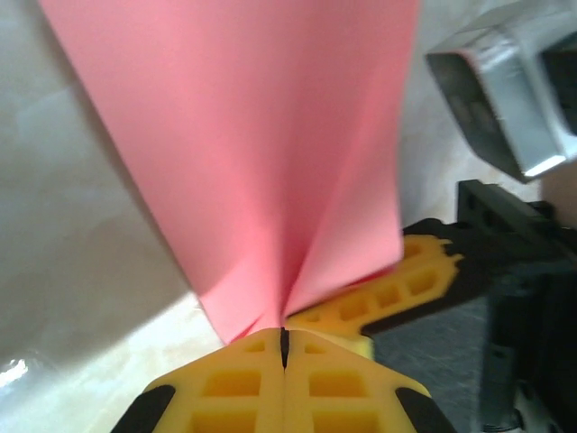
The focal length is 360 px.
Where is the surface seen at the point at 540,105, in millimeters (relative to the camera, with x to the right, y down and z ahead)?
(59, -26, 80)

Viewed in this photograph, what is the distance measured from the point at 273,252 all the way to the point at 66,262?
0.06 m

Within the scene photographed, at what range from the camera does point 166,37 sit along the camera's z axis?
82 mm

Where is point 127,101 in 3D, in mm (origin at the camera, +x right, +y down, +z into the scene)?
(-35, -27, 80)

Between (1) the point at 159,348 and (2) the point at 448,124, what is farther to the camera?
(2) the point at 448,124

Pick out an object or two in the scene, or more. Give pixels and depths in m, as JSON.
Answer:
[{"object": "paper", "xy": [271, 135], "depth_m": 0.108}]

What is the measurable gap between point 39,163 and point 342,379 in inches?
2.98

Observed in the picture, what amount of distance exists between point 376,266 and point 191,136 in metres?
0.08

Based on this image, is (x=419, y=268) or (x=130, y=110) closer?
(x=130, y=110)

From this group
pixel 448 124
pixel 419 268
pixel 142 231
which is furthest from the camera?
pixel 448 124

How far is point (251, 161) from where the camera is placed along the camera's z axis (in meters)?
0.11

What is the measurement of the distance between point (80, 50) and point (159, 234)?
45mm

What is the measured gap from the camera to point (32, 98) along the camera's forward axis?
0.07 m

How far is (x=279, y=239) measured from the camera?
12.1 centimetres

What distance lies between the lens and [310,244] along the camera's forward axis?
0.12m

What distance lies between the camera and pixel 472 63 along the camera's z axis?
0.275 ft

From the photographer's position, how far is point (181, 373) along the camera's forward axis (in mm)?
68

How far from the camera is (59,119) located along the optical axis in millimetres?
73
